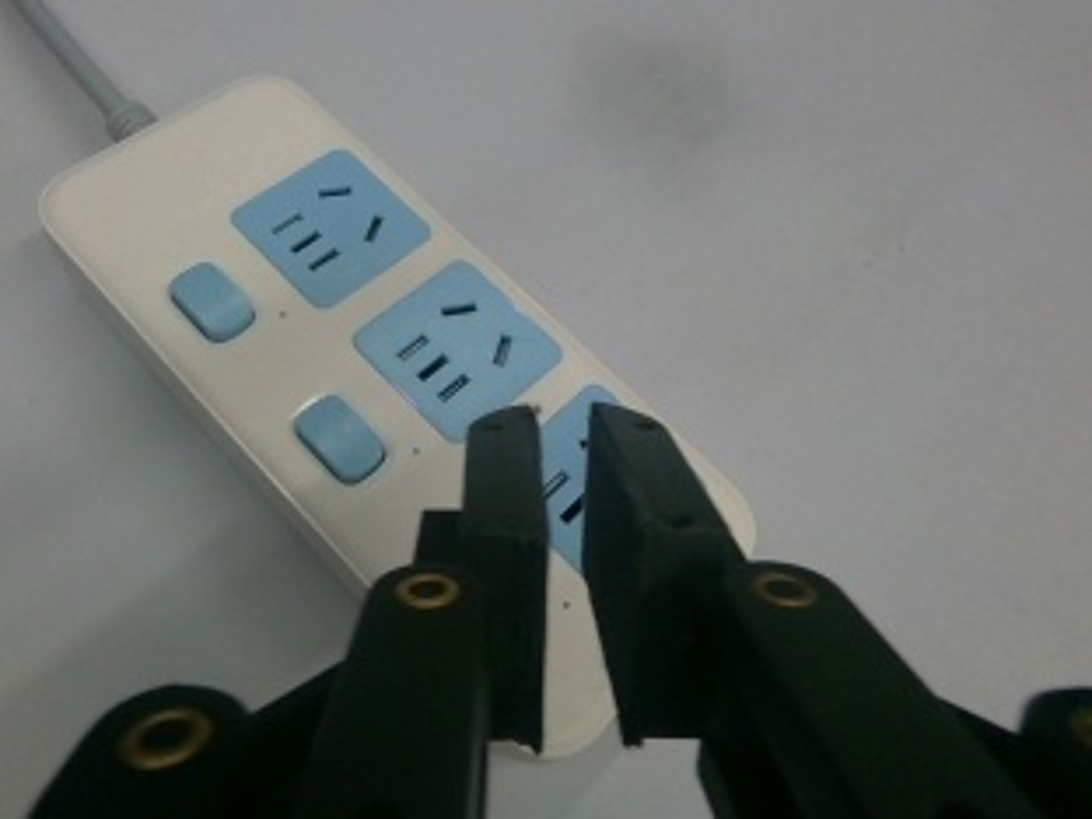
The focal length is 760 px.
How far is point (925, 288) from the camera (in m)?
0.229
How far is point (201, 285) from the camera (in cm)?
16.0
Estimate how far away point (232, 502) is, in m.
0.174
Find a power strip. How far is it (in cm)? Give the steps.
Pixel: (337, 330)
Opposite edges: (280, 506), (498, 274)
Apparent span = sqrt((498 - 280)**2 + (506 - 274)**2) = 318 px
Actual span ~ 7.0 cm
Distance = focal length * actual span / apparent span = 760 * 7.0 / 318 = 16.7 cm
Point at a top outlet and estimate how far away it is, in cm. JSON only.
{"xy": [327, 222], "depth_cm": 17.2}
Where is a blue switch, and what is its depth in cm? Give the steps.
Pixel: (334, 428)
Opposite edges: (308, 406), (372, 470)
Apparent span = sqrt((372 - 308)**2 + (470 - 406)**2) = 91 px
Actual span ~ 1.9 cm
Distance = focal length * actual span / apparent span = 760 * 1.9 / 91 = 15.9 cm
